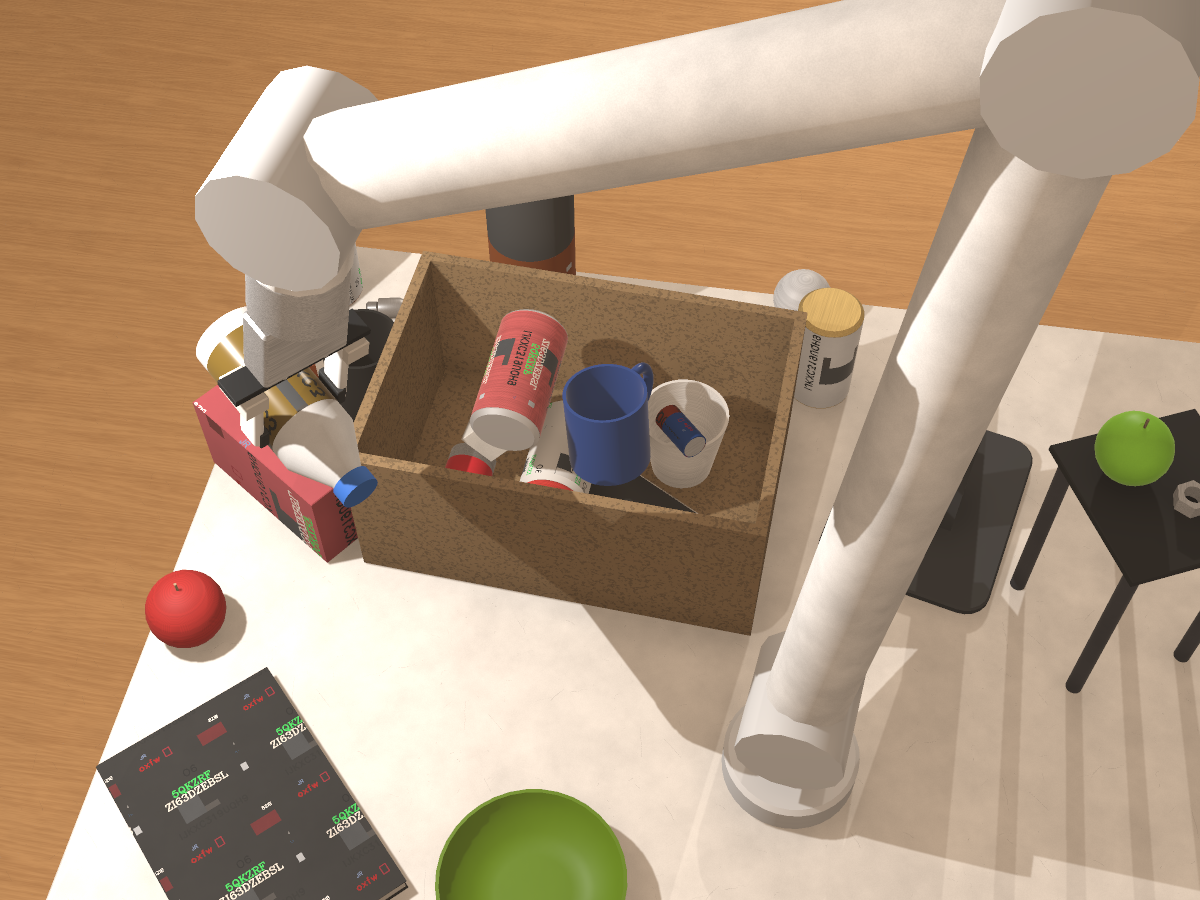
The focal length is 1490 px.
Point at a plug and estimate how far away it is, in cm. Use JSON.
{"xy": [386, 306], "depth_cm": 162.4}
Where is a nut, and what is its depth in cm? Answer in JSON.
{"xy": [1184, 502], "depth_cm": 121.9}
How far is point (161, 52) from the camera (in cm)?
306.1
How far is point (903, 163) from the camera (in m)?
2.857
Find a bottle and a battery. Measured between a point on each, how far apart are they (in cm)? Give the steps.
Bottle: pixel (296, 417), depth: about 107.0 cm
Battery: pixel (680, 431), depth: about 140.5 cm
Difference in the image plane: about 29.4 cm
Depth difference = 140.5 - 107.0 = 33.5 cm
Total distance = sqrt(difference in the image plane^2 + depth difference^2) = sqrt(29.4^2 + 33.5^2) = 44.6 cm
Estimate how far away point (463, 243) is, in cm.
273.3
